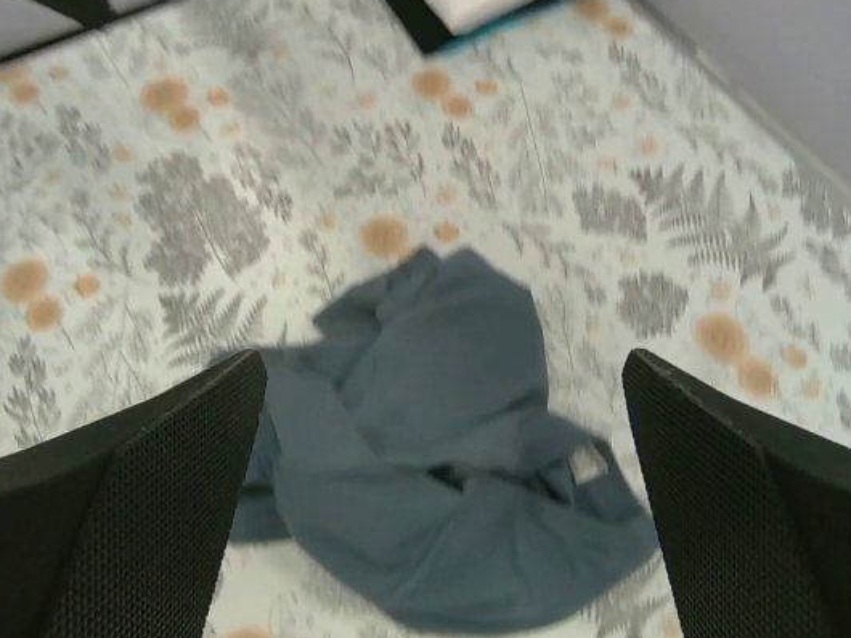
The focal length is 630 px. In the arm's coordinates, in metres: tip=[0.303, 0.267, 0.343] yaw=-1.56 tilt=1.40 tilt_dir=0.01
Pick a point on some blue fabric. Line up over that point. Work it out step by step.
Blue fabric: pixel (410, 460)
Going straight down, the gripper lands at: (446, 537)
Error right in the picture ≈ -0.022 m
Error up in the picture ≈ 0.039 m
Picture right, in the arm's axes = (cos(yaw), sin(yaw)) = (cos(-1.56), sin(-1.56)) = (0.011, -1.000)
Picture up, in the arm's axes = (-sin(yaw), cos(yaw)) = (1.000, 0.011)
Move = error right · picture right + error up · picture up = -0.022 · (0.011, -1.000) + 0.039 · (1.000, 0.011) = (0.039, 0.022) m
Goal = tip + move = (0.303, 0.267) + (0.039, 0.022) = (0.342, 0.289) m
Distance to move = √(0.039² + 0.022²) = 0.045 m
Lined up to begin with (within 0.02 m)? 0.045 ≥ 0.02, so no
